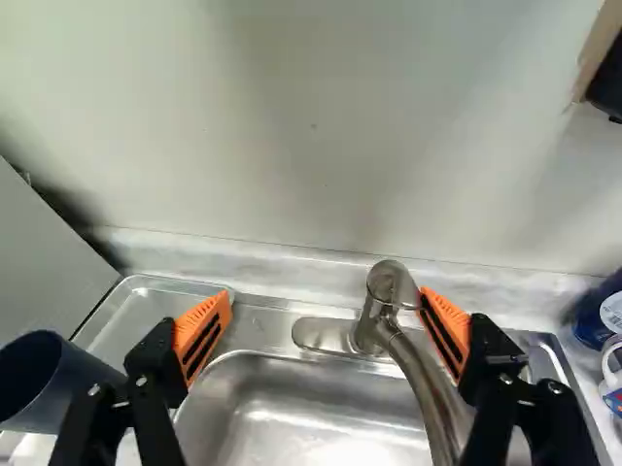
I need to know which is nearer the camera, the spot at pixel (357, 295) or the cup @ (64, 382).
cup @ (64, 382)
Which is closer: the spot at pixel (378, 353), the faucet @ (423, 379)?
faucet @ (423, 379)
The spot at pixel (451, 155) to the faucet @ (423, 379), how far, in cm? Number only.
22.7
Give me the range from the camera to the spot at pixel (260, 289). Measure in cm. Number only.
45.7
